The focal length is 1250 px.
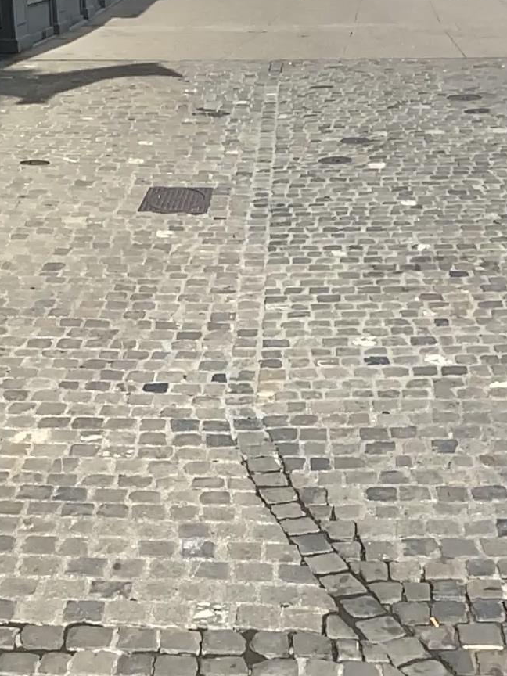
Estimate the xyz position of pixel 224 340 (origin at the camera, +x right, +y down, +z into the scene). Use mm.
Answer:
(-110, 10, 4735)

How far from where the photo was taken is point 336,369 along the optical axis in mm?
4457

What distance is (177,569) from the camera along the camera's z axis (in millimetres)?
3144

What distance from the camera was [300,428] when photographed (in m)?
3.98

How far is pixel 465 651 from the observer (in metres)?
2.81

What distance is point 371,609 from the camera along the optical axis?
297 centimetres

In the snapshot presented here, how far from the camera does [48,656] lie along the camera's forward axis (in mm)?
2747

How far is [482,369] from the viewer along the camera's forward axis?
4456mm

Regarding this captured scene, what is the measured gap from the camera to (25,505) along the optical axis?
3.45m

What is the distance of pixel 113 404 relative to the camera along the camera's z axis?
4147mm
